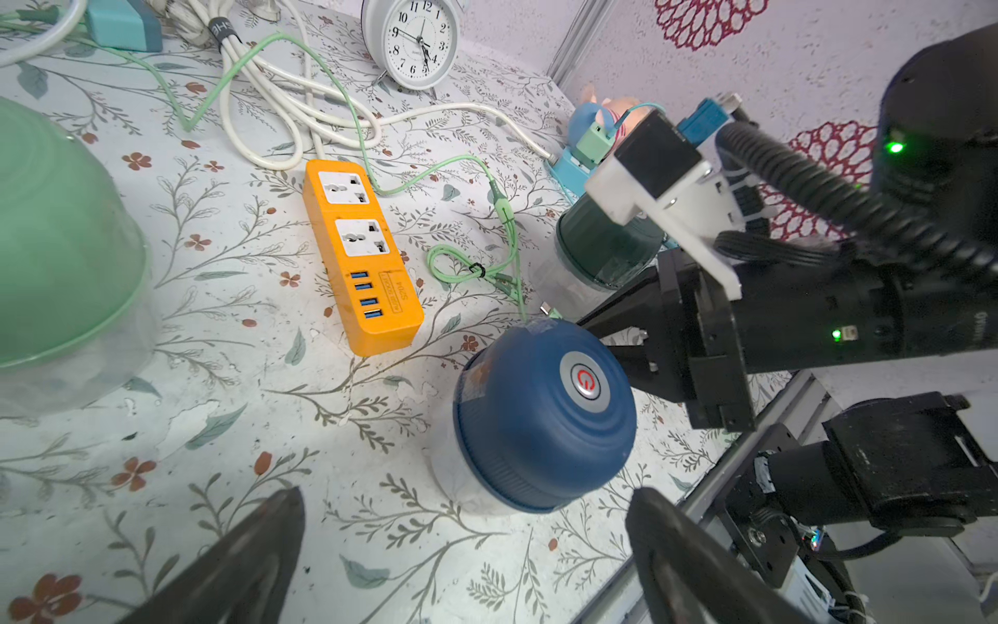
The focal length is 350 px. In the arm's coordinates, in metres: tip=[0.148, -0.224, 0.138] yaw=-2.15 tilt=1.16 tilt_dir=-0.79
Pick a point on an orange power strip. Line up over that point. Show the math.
Orange power strip: at (379, 306)
Spot straight below the gripper: (372, 548)
Error right in the picture ≈ -0.024 m (as if seen from straight overhead; perspective puts the point's pixel right of the landing spot)
Error up in the picture ≈ 0.126 m
Picture right, in the arm's axes = (cos(yaw), sin(yaw)) = (cos(-2.15), sin(-2.15)) = (-0.547, -0.837)
Picture up, in the arm's axes = (-sin(yaw), cos(yaw)) = (0.837, -0.547)
Move = error right × picture right + error up × picture up = -0.024 × (-0.547, -0.837) + 0.126 × (0.837, -0.547) = (0.119, -0.049) m
Goal = tip + move = (0.148, -0.224) + (0.119, -0.049) = (0.267, -0.273) m
Length of the move = √(0.119² + (-0.049)²) = 0.129 m
Lined up before the move (within 0.02 m)? 0.129 ≥ 0.02, so no
